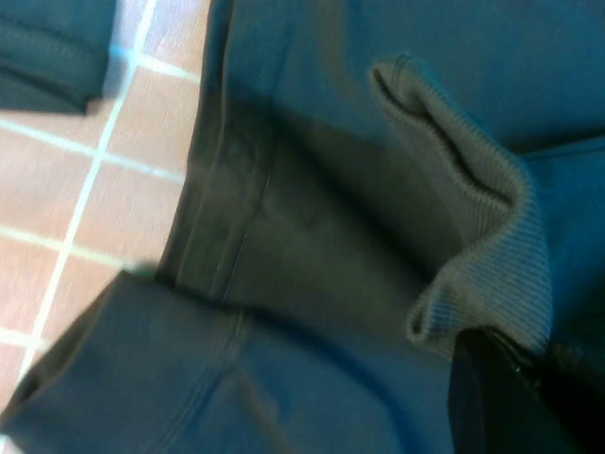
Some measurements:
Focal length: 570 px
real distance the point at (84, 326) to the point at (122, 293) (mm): 19
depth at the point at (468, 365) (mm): 109
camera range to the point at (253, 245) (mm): 223
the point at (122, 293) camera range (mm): 215
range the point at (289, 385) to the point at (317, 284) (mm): 42
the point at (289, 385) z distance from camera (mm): 226
